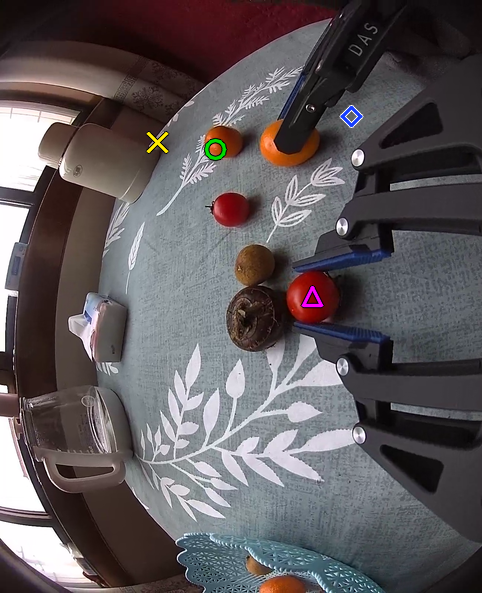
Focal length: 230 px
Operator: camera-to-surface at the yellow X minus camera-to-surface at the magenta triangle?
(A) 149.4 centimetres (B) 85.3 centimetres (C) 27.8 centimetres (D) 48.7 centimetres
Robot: C
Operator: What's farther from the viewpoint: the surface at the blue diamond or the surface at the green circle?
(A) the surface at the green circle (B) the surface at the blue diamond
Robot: A
